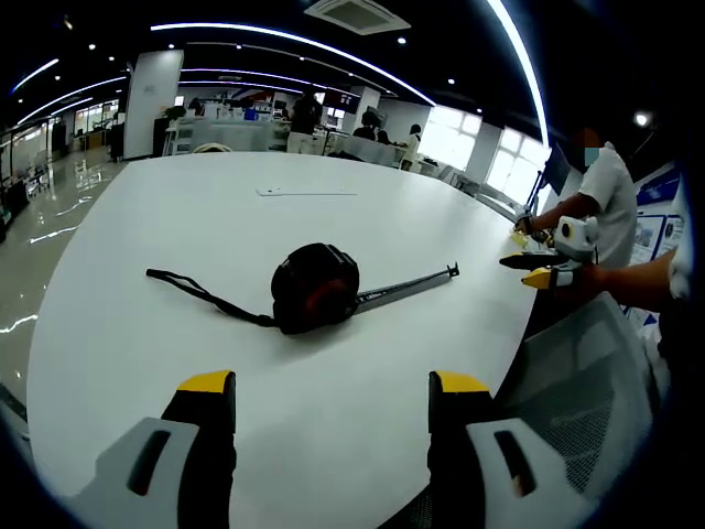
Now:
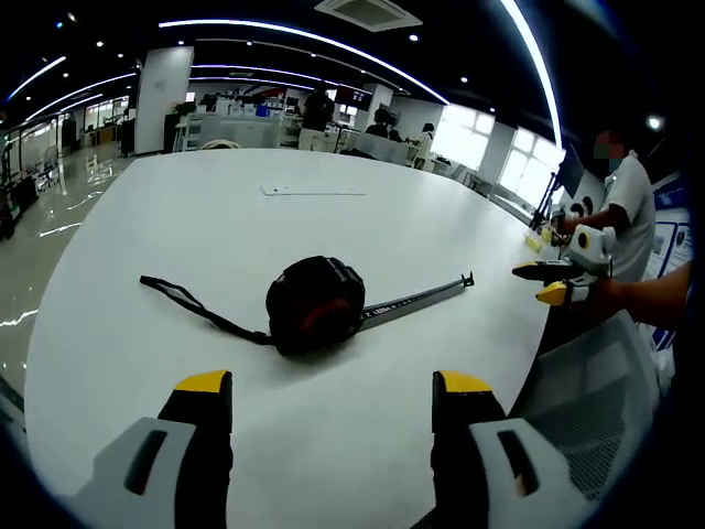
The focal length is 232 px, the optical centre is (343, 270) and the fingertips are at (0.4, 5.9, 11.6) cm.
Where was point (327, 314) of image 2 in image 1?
[327, 293]
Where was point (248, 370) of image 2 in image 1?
[253, 352]
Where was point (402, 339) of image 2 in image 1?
[394, 322]
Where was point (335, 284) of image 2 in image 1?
[334, 266]
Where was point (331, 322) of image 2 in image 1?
[331, 300]
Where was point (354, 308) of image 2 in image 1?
[350, 290]
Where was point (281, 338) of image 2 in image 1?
[284, 320]
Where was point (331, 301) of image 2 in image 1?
[330, 282]
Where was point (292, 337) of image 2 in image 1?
[294, 318]
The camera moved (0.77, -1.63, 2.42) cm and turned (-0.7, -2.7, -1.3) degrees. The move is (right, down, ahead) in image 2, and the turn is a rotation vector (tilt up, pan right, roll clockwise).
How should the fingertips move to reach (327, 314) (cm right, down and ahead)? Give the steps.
Same point in image 1: (327, 293)
Lens distortion: small
With the camera's turn undone = (327, 293) rotated by (0.7, 2.7, 1.3) degrees = (337, 290)
Shift in y = 290 - 314 = -24 px
Pixels from centre = 290 - 270 = 20 px
Depth = (focal length × move down - pixels from centre × move ahead) / shift = (232 × (-1.63) - 20 × 2.42) / (-24) = (-378.16 - 48.4) / (-24) = -426.56 / (-24) = 17.8 cm
Right of the camera = (x - centre x) × depth / focal length = (327 - 343) × 17.8 / 232 = -1.2 cm
Down from the camera = (y - centre y) × depth / focal length = (314 - 270) × 17.8 / 232 = 3.4 cm
Offset = (right, down, depth) - fingertips = (-1.2, 3.4, 17.8) - (0.4, 5.9, 11.6) = (-1.6, -2.5, 6.2) cm
Would the fingertips close on that exact spot? no
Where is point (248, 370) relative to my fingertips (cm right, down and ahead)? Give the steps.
Same point in image 1: (253, 352)
Lens distortion: too large to triangulate
Estimated depth ≈ 17.7 cm
Right of the camera ≈ -8.3 cm
Down from the camera ≈ 8.8 cm
Offset = (right, down, depth) - fingertips = (-8.3, 8.8, 17.7) - (0.4, 5.9, 11.6) = (-8.7, 2.9, 6.1) cm
Would the fingertips close on that exact spot? no
